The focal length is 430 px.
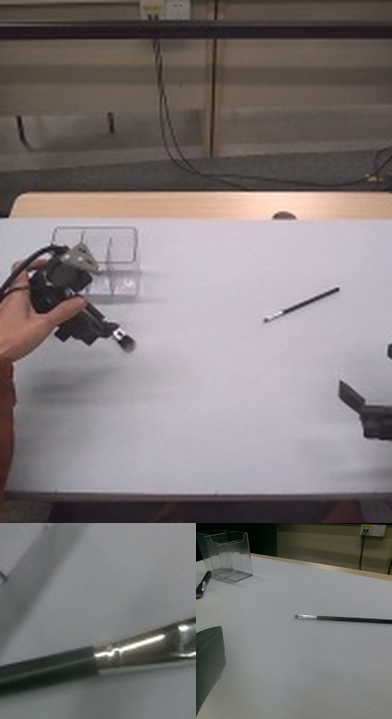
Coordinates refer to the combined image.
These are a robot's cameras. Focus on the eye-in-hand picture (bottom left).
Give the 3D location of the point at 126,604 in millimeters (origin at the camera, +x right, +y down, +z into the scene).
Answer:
(12, -7, 176)

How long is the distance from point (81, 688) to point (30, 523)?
0.229ft

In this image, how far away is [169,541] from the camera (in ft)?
0.59

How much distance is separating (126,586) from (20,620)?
47 millimetres

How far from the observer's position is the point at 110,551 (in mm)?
183

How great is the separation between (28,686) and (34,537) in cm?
6.3

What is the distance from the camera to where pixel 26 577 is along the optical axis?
0.18 metres

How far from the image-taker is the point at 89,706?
0.17m

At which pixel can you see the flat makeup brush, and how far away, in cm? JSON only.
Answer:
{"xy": [132, 649], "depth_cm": 17.0}

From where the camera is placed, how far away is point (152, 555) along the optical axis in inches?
7.10

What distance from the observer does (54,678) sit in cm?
16.7

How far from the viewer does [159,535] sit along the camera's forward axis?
0.597 ft

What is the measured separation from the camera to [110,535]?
18.5 cm

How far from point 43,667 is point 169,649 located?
0.05 metres

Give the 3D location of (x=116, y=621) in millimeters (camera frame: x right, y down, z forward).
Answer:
(8, 0, 175)
